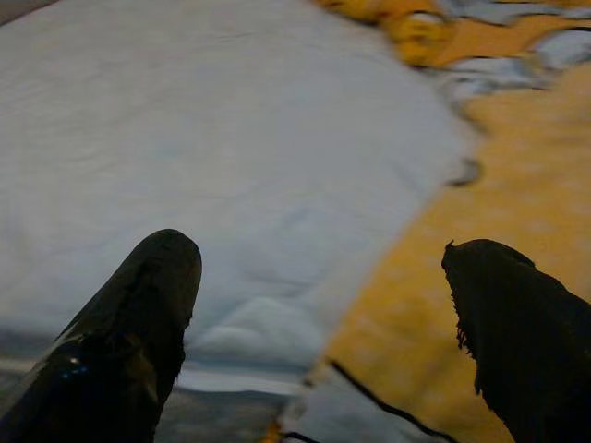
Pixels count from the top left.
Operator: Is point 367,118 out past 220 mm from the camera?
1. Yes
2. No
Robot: 1.
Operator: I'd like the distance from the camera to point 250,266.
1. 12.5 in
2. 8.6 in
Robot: 1.
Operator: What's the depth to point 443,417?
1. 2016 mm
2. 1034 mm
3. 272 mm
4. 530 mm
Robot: 3.
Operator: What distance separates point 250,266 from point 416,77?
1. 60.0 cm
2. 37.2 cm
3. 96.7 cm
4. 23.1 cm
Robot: 2.
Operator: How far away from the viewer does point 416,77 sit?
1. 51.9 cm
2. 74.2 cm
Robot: 1.
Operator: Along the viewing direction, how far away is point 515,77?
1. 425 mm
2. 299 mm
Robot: 1.
